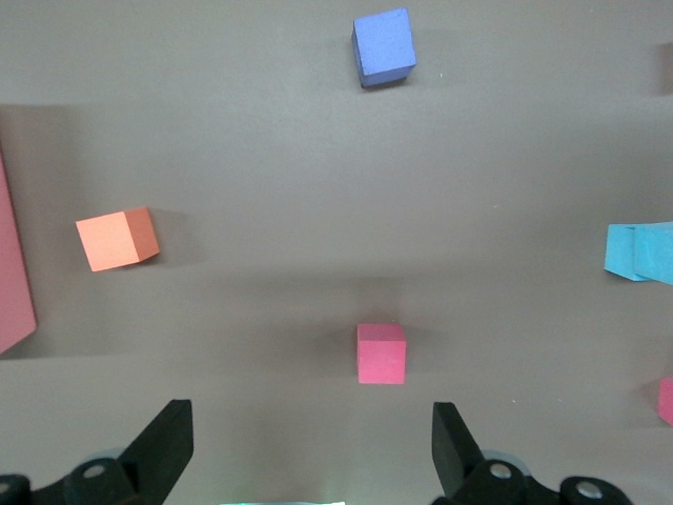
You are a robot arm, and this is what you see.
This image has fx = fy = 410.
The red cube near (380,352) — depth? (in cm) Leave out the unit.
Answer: 50.8
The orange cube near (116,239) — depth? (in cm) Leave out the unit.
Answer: 47.8
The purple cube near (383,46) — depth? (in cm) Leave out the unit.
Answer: 43.8
